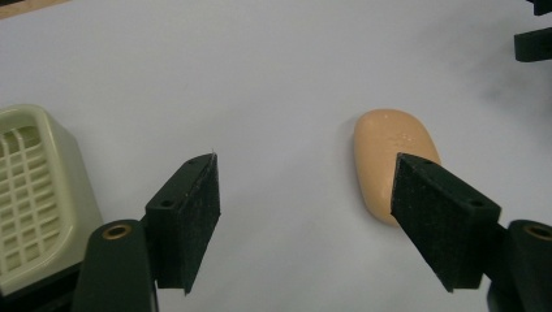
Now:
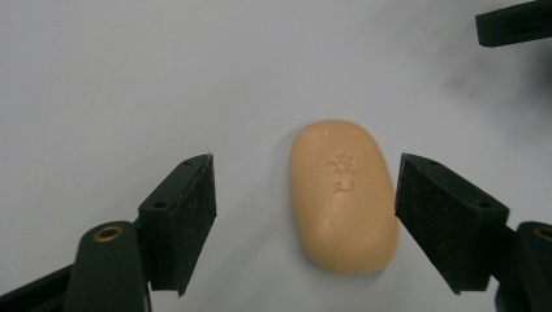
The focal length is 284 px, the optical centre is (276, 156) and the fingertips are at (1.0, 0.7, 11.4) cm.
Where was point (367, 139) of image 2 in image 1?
[419, 127]
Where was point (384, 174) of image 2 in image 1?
[435, 155]
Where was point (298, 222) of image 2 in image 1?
[363, 188]
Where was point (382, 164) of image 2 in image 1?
[432, 147]
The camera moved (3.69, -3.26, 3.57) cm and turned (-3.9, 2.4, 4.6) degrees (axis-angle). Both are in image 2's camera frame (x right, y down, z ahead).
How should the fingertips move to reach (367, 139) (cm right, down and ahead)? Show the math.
Match in image 1: (419, 127)
Lens distortion: small
Without the rotation = (419, 127) rotated by (3.9, -2.4, -4.6) degrees = (402, 97)
Disparity in y = 97 - 139 = -42 px
Pixels from centre = 97 - 156 = -59 px
Depth = (focal length * move down - pixels from centre * move ahead) / disparity = (284 * (-3.26) - (-59) * 3.57) / (-42) = (-925.84 - (-210.63)) / (-42) = -715.21 / (-42) = 17.0 cm
Right of the camera = (x - centre x) * depth / focal length = (367 - 276) * 17.0 / 284 = 5.4 cm
Down from the camera = (y - centre y) * depth / focal length = (139 - 156) * 17.0 / 284 = -1.0 cm
Offset = (right, down, depth) - fingertips = (5.4, -1.0, 17.0) - (1.0, 0.7, 11.4) = (4.4, -1.7, 5.6) cm
Would closing now pinch that exact spot? no
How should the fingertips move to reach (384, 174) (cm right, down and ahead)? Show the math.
Match in image 1: (435, 155)
Lens distortion: small
Without the rotation = (435, 155) rotated by (3.9, -2.4, -4.6) degrees = (419, 124)
Disparity in y = 124 - 174 = -50 px
Pixels from centre = 124 - 156 = -32 px
Depth = (focal length * move down - pixels from centre * move ahead) / disparity = (284 * (-3.26) - (-32) * 3.57) / (-50) = (-925.84 - (-114.24)) / (-50) = -811.6 / (-50) = 16.2 cm
Right of the camera = (x - centre x) * depth / focal length = (384 - 276) * 16.2 / 284 = 6.2 cm
Down from the camera = (y - centre y) * depth / focal length = (174 - 156) * 16.2 / 284 = 1.0 cm
Offset = (right, down, depth) - fingertips = (6.2, 1.0, 16.2) - (1.0, 0.7, 11.4) = (5.2, 0.3, 4.8) cm
Would closing now pinch that exact spot? no
